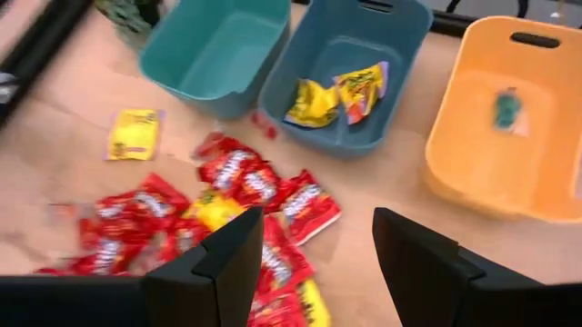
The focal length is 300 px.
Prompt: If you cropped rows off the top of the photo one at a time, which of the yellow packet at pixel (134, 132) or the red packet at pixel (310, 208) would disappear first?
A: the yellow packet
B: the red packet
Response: A

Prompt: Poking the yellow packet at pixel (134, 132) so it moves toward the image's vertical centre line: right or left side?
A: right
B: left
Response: B

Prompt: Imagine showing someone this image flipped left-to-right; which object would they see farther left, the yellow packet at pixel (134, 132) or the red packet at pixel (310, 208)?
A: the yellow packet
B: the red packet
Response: B

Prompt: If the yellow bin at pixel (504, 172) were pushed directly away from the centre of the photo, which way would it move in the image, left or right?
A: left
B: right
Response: B

